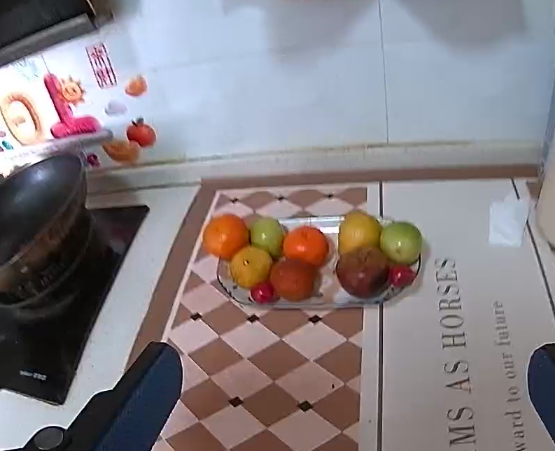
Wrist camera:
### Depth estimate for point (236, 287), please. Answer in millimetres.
The camera is 589 millimetres from point (236, 287).

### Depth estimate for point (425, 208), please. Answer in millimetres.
The camera is 647 millimetres from point (425, 208).

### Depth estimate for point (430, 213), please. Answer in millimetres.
The camera is 639 millimetres from point (430, 213).

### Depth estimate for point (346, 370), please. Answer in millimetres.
The camera is 484 millimetres from point (346, 370).

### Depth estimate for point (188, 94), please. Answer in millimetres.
The camera is 709 millimetres from point (188, 94).

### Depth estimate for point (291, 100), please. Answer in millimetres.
The camera is 685 millimetres from point (291, 100).

